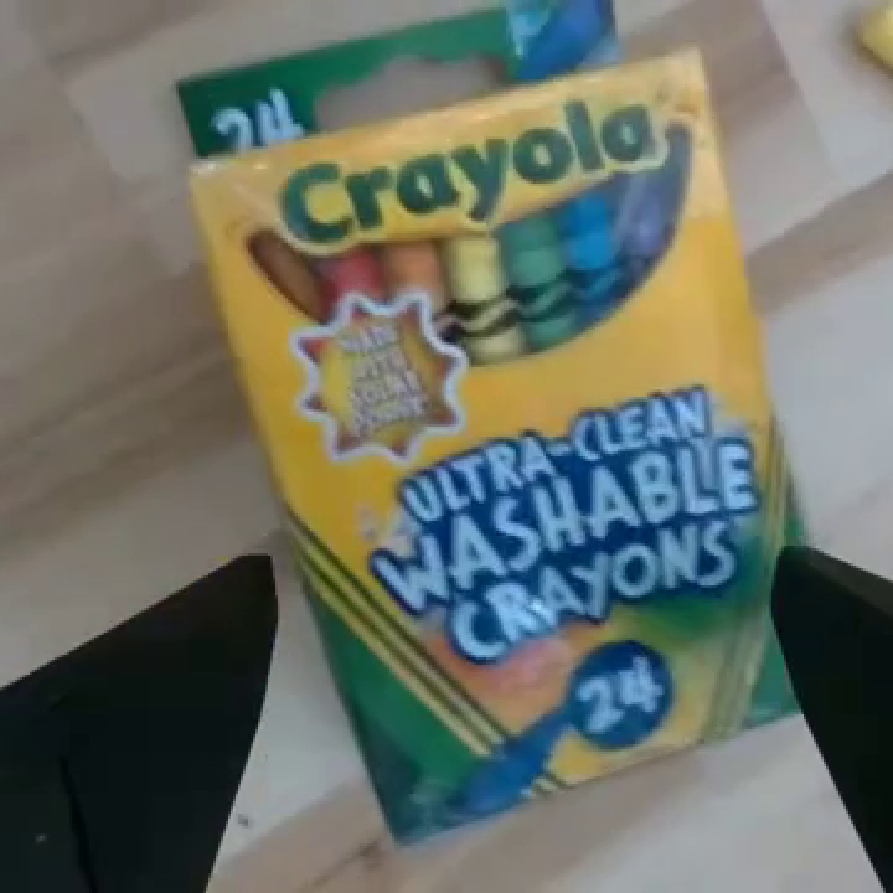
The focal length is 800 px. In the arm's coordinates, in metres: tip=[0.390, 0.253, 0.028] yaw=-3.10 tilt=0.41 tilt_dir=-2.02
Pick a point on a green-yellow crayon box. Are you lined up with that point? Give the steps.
Green-yellow crayon box: at (487, 425)
Where the gripper would land: (506, 586)
Gap right in the image ≈ -0.005 m
Gap up in the image ≈ 0.021 m
Image right, in the arm's axes = (cos(yaw), sin(yaw)) = (cos(-3.10), sin(-3.10)) = (-0.999, -0.042)
Image up, in the arm's axes = (-sin(yaw), cos(yaw)) = (0.042, -0.999)
Move = gap right × image right + gap up × image up = -0.005 × (-0.999, -0.042) + 0.021 × (0.042, -0.999) = (0.006, -0.021) m
Goal = tip + move = (0.390, 0.253) + (0.006, -0.021) = (0.396, 0.232) m
Distance to move = √(0.006² + (-0.021)²) = 0.022 m
Lined up (within 0.02 m)? 0.022 ≥ 0.02, so no
